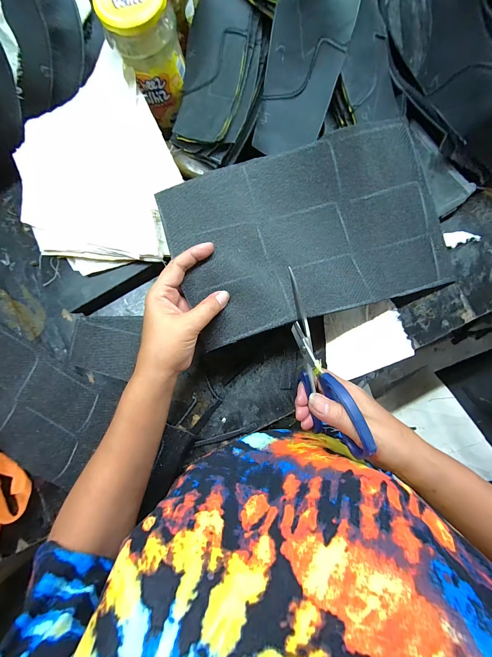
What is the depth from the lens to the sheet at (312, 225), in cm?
32.6
